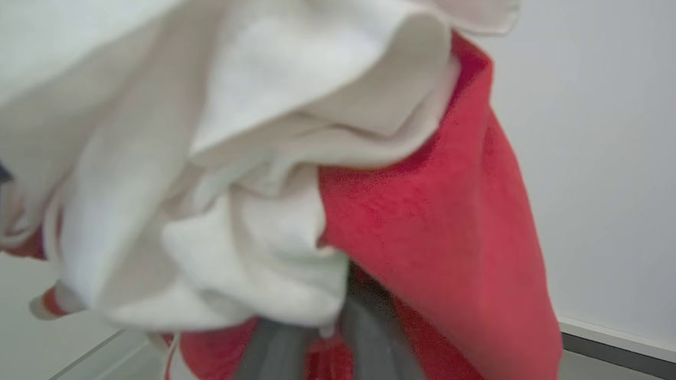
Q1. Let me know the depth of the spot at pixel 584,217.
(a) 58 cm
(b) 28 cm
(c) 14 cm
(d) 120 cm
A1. (a) 58 cm

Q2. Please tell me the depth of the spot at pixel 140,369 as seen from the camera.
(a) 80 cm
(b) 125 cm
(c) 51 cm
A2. (a) 80 cm

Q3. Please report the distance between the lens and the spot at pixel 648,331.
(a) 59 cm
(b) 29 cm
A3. (a) 59 cm

